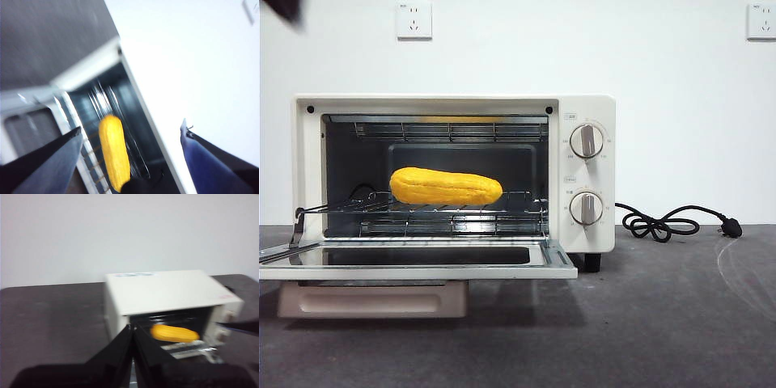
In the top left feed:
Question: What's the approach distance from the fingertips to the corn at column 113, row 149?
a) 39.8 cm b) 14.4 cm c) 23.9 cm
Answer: b)

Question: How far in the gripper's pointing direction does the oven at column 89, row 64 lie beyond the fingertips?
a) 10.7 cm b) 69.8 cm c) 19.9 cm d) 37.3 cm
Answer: c)

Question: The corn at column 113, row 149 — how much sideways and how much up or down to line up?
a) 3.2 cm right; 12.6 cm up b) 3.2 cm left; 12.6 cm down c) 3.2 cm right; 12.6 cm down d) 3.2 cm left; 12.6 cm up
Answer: b)

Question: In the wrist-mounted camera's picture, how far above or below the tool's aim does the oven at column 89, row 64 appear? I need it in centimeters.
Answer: 0.9 cm up

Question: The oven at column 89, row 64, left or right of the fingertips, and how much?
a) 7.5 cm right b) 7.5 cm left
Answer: b)

